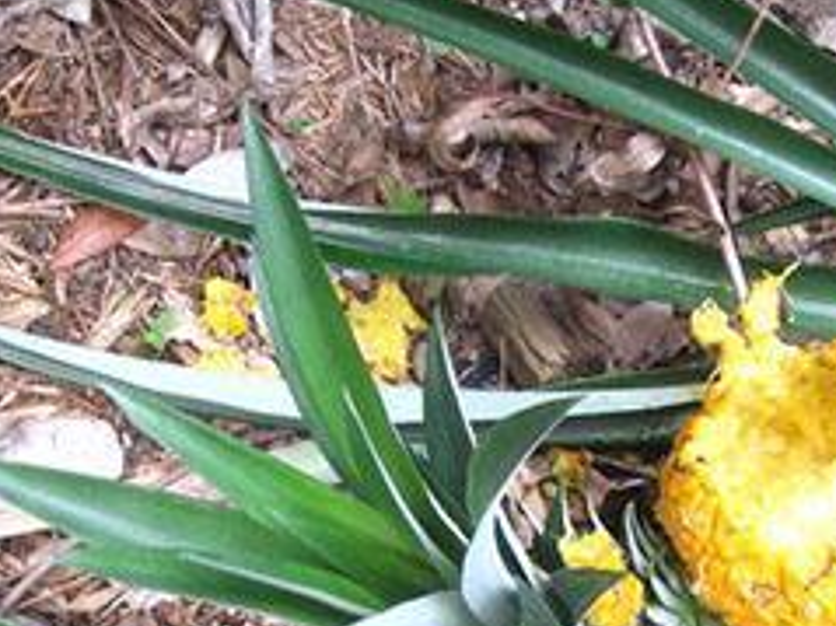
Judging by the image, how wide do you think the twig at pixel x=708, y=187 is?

My estimate is 5 mm.

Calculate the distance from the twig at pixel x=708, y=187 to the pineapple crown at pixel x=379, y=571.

Best guess: 153 mm.

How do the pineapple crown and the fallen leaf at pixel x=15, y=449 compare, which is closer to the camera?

The nearer one is the pineapple crown.

